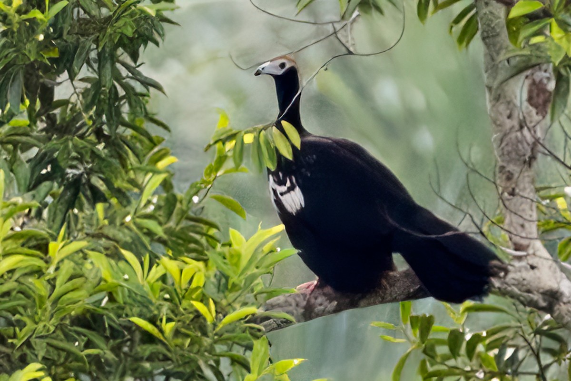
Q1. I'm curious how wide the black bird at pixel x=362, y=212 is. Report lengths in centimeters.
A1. Approximately 22.7 centimeters

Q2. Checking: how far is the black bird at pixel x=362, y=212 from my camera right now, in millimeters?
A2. Approximately 1678 millimeters

